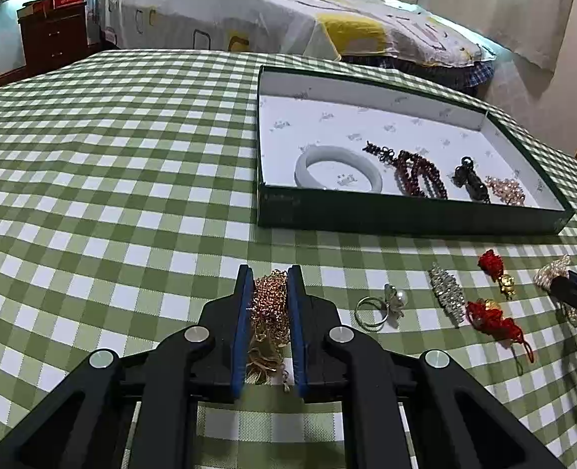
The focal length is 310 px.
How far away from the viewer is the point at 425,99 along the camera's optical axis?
1.130 feet

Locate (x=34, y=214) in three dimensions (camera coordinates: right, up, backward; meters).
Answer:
(-0.179, 0.008, -0.165)

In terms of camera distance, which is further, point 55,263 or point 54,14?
point 54,14

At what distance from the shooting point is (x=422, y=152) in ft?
0.972

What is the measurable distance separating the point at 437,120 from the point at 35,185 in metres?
0.457

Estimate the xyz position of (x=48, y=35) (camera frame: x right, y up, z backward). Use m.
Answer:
(-1.446, 1.157, -1.143)

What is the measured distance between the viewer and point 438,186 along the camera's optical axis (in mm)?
249

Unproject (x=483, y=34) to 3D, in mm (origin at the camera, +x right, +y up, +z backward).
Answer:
(1072, 1012, -1146)

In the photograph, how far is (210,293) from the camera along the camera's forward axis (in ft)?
0.525

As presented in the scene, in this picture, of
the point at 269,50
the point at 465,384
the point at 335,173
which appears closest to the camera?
the point at 465,384

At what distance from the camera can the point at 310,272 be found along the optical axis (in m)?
0.180

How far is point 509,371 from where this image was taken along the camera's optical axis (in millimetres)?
146

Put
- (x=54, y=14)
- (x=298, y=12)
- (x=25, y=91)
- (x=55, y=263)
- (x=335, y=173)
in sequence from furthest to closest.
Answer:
(x=54, y=14) > (x=298, y=12) > (x=25, y=91) > (x=335, y=173) > (x=55, y=263)

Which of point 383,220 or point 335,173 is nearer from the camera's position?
point 383,220

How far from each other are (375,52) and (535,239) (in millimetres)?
560

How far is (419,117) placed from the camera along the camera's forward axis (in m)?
0.358

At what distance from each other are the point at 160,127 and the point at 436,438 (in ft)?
0.956

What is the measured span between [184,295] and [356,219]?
11.5 centimetres

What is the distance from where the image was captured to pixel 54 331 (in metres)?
0.123

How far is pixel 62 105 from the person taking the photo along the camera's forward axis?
26.7cm

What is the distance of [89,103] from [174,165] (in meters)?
0.171

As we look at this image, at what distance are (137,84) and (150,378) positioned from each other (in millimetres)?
372
